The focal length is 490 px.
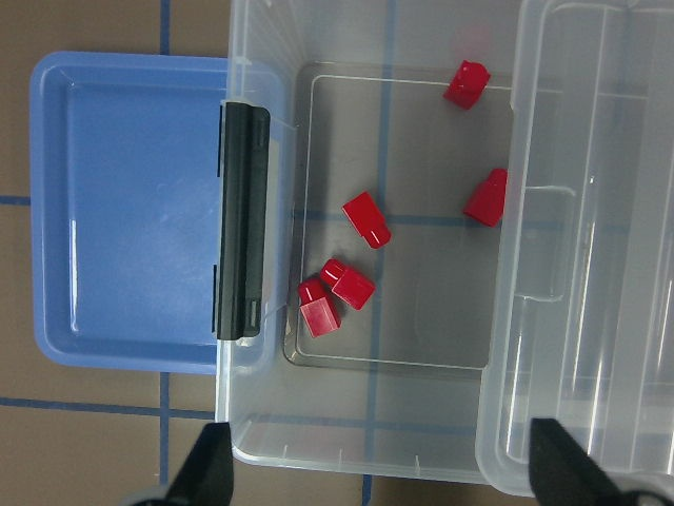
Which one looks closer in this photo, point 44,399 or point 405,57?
point 405,57

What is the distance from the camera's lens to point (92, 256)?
544 millimetres

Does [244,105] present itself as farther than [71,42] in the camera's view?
No

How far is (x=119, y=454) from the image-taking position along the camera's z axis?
0.57 m

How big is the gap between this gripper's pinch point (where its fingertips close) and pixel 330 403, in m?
0.40

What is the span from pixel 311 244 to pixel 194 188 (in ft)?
0.46

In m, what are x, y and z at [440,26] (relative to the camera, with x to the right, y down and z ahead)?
(0.086, -0.194, 0.415)

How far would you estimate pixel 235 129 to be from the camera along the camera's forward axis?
0.35 m

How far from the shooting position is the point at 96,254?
543mm

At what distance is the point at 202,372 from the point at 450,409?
0.906 ft

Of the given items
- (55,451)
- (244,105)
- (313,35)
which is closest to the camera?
(244,105)

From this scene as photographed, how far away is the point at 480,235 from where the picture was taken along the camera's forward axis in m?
0.53

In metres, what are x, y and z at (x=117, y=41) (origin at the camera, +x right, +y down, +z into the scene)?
(-0.236, -0.226, 0.518)

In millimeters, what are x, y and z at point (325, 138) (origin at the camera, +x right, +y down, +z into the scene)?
(-15, -124, 519)

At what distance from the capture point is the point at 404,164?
520mm

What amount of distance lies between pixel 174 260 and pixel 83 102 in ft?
0.64

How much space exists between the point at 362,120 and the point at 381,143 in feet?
0.10

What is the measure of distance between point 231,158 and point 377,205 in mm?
207

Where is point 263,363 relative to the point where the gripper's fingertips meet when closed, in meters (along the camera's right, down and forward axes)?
(-0.086, 0.047, 0.311)

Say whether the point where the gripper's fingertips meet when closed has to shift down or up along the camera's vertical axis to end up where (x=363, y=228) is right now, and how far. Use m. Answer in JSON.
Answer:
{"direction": "up", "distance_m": 0.084}

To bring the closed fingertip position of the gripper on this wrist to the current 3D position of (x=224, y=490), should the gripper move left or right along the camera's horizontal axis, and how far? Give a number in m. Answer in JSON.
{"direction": "left", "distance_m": 0.045}

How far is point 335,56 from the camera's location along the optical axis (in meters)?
0.50

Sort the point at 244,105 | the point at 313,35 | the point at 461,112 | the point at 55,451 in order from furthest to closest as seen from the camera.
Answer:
1. the point at 55,451
2. the point at 461,112
3. the point at 313,35
4. the point at 244,105

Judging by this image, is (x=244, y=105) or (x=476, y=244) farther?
(x=476, y=244)

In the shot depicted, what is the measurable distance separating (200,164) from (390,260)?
0.755ft

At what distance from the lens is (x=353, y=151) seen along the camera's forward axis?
52.0 centimetres

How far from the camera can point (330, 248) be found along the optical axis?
532 millimetres
